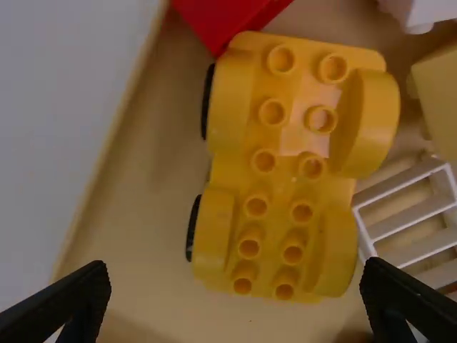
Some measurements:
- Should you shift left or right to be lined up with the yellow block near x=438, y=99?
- right
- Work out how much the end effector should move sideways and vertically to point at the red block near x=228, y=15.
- left by 0.002 metres and up by 0.078 metres
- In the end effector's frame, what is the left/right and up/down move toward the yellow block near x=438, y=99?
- right by 0.065 metres and up by 0.055 metres
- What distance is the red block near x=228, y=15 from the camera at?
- 0.077 metres
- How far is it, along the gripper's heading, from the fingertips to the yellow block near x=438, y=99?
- 0.020 metres
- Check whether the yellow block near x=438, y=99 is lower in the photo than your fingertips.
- no
